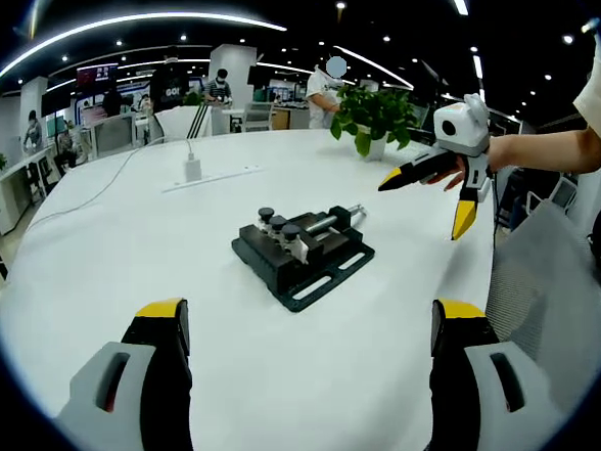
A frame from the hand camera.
**How much is the distance from point column 329, row 225 to the plant at pixel column 375, row 126? Report lengths in centimeters.**
57.3

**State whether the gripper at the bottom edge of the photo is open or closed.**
The gripper is open, with its two fingers wide apart.

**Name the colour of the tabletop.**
The tabletop is white.

**Estimate depth: point column 182, row 221. Report lengths in centimeters.**
31.9

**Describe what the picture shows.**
A black vise-like device with dark round knobs sits on a white table in an office, with a leafy green plant and people behind it and a person's arm by a yellow-tipped gripper on the right.

**How far away from the viewer does the plant at pixel column 375, row 126 sit? Report lengths in centimeters.**
67.9

**How far into the scene is point column 442, row 339, counting from the camera? Report lengths in centimeters.**
7.6

